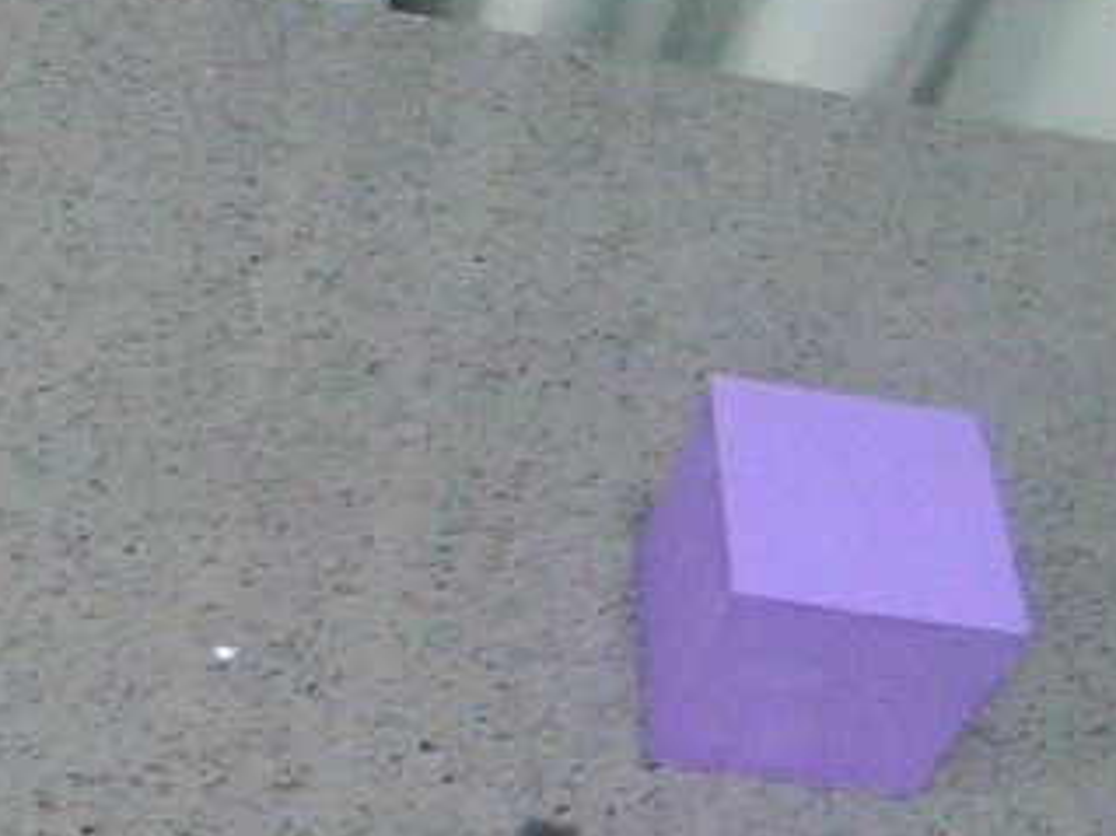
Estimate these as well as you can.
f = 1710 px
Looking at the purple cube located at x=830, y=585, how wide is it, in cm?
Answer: About 8.7 centimetres.
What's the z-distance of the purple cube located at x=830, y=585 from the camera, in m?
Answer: I'd say 0.335 metres.
